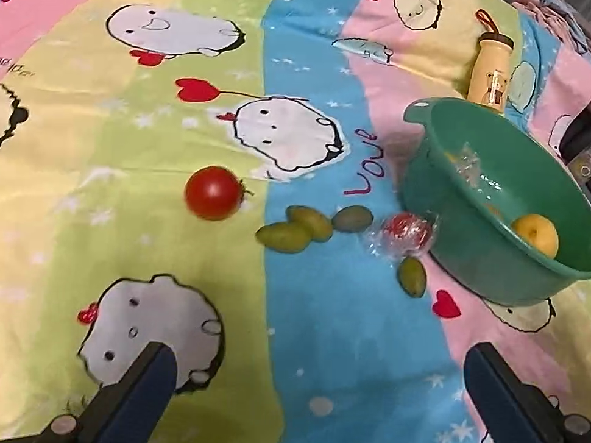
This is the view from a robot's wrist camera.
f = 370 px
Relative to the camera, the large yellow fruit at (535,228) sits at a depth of 29.1 cm.
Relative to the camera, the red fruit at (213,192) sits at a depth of 21.0 cm.
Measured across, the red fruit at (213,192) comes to 3.3 cm.
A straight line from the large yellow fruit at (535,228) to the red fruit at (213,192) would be 26.2 cm long.
